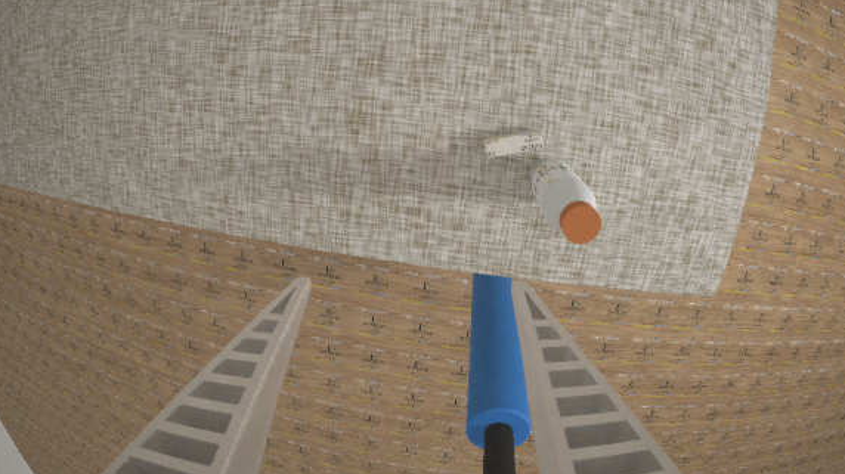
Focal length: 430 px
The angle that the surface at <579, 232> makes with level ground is 0 degrees.
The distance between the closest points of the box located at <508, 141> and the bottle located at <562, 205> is 15 millimeters.
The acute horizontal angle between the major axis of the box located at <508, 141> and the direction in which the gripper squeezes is 12 degrees.
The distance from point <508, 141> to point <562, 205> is 116 millimeters.
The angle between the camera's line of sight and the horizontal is 68 degrees.
